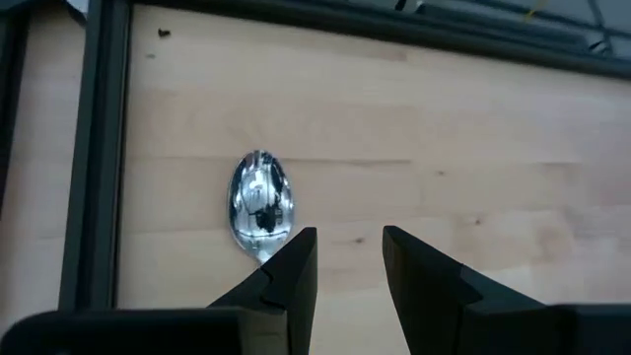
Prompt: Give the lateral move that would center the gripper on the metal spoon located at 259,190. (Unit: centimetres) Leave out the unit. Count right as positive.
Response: -4.8

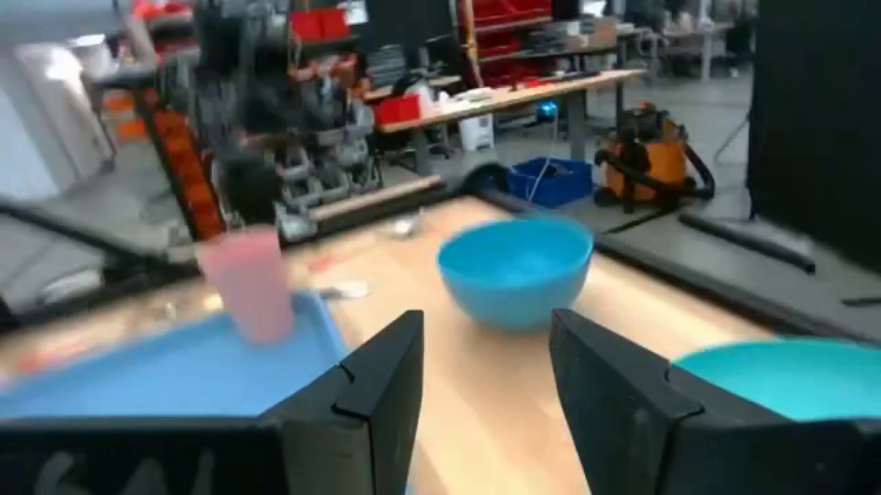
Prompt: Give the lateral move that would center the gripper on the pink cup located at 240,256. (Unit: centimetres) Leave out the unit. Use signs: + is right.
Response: -22.1

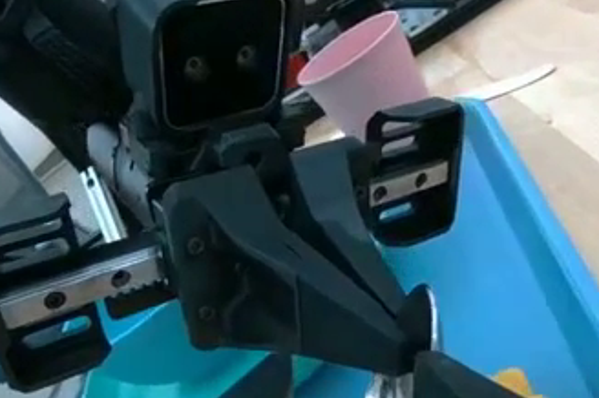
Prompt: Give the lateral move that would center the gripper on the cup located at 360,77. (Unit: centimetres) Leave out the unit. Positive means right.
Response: 3.1

